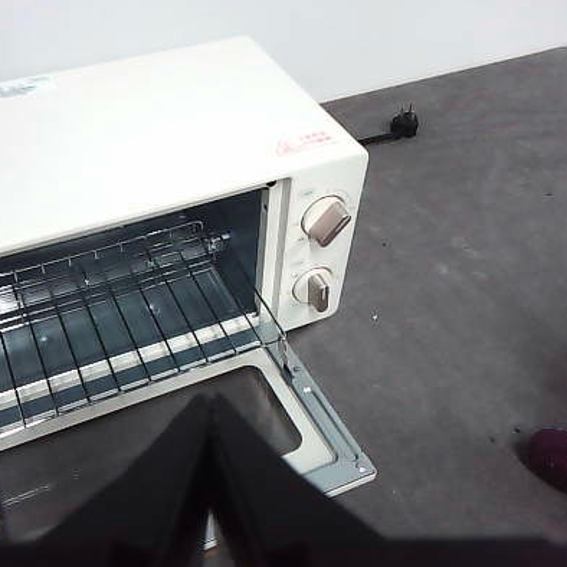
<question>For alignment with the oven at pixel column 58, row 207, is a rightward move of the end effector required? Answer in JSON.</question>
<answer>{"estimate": false}</answer>
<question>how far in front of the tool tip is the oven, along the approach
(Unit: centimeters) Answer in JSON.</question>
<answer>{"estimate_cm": 30.6}</answer>
